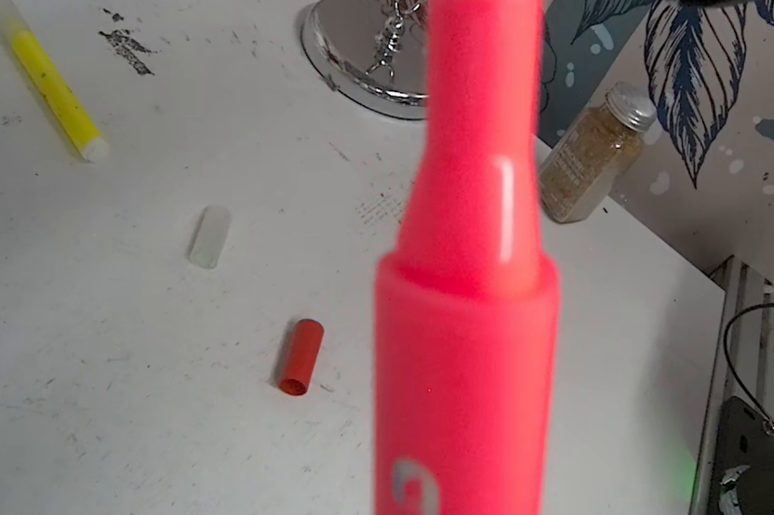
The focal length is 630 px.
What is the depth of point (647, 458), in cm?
42.7
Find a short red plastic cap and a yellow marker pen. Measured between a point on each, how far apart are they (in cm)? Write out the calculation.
Short red plastic cap: pixel (306, 336), depth ≈ 34.6 cm
Yellow marker pen: pixel (89, 142), depth ≈ 36.1 cm
Gap across the image ≈ 16.4 cm
Depth gap = 36.1 - 34.6 = 1.5 cm
Distance = sqrt(gap across the image^2 + depth gap^2) = sqrt(16.4^2 + 1.5^2) = 16.5 cm
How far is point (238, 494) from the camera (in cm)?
29.1
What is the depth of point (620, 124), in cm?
50.5
